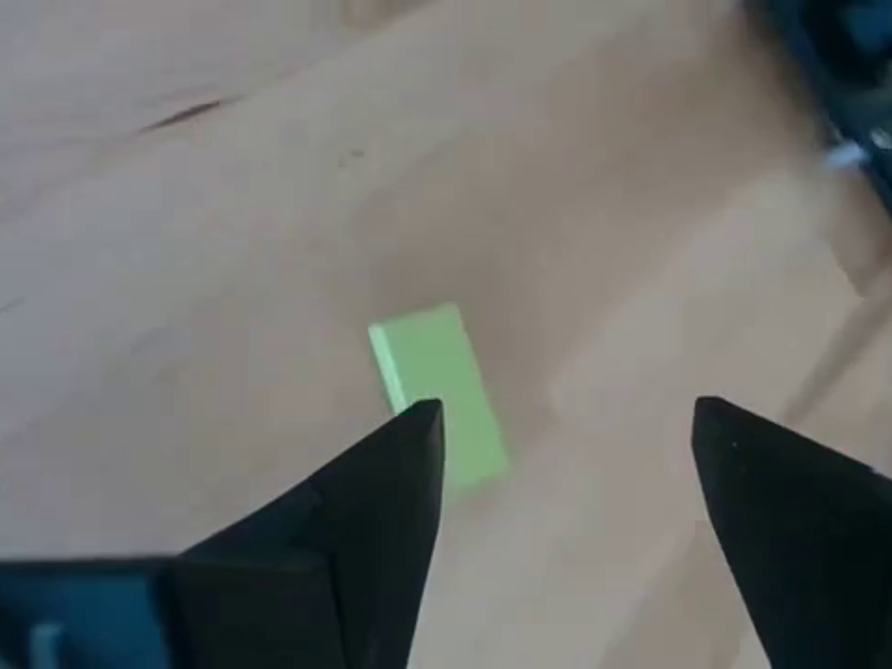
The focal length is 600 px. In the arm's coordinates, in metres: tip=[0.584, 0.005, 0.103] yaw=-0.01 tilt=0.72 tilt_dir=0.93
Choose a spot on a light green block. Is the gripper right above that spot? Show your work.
Light green block: pixel (424, 352)
Spot straight below the gripper: (400, 444)
Offset right in the picture ≈ 0.007 m
Offset up in the picture ≈ 0.032 m
Picture right, in the arm's axes = (cos(yaw), sin(yaw)) = (cos(-0.01), sin(-0.01)) = (1.000, -0.010)
Picture up, in the arm's axes = (-sin(yaw), cos(yaw)) = (0.010, 1.000)
Move = offset right × picture right + offset up × picture up = 0.007 × (1.000, -0.010) + 0.032 × (0.010, 1.000) = (0.007, 0.032) m
Goal = tip + move = (0.584, 0.005) + (0.007, 0.032) = (0.591, 0.037) m
Distance to move = √(0.007² + 0.032²) = 0.033 m
Lined up (within 0.02 m)? 0.033 ≥ 0.02, so no
